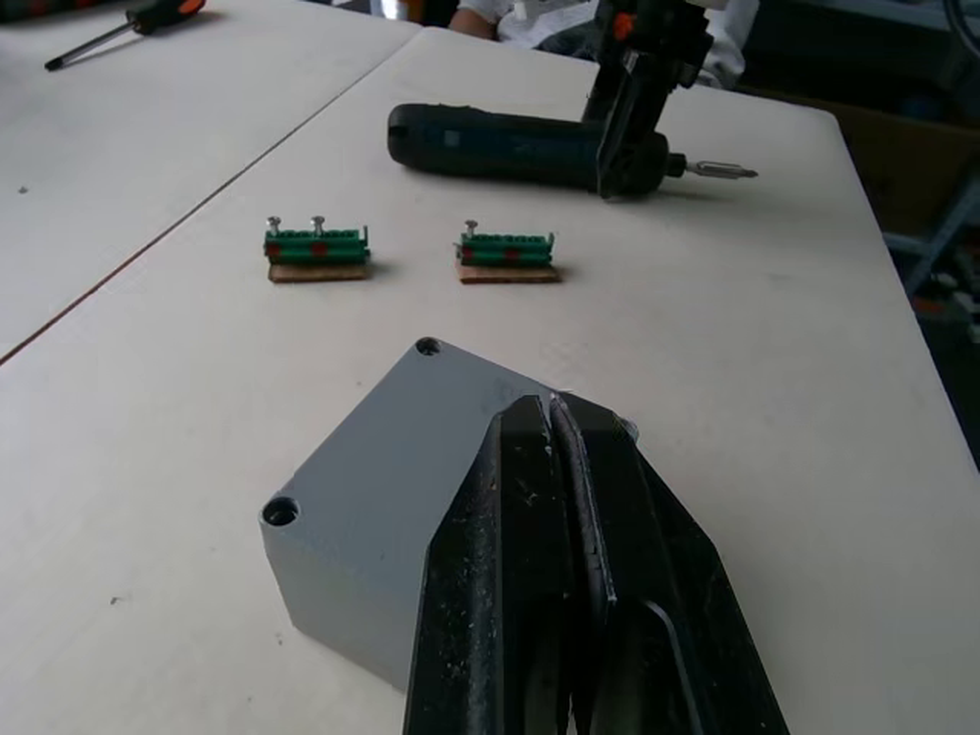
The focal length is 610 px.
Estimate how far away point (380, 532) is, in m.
0.136
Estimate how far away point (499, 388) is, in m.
0.173
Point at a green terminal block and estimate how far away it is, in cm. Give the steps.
Pixel: (515, 251)
Opposite edges: (457, 250), (552, 250)
Size in pixels = 552 - 457 = 95 px
Physical size ≈ 4.7 cm
Distance from the camera = focal length × physical size / size in pixels = 610 × 4.7 / 95 = 30.2 cm
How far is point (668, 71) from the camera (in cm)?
31.9
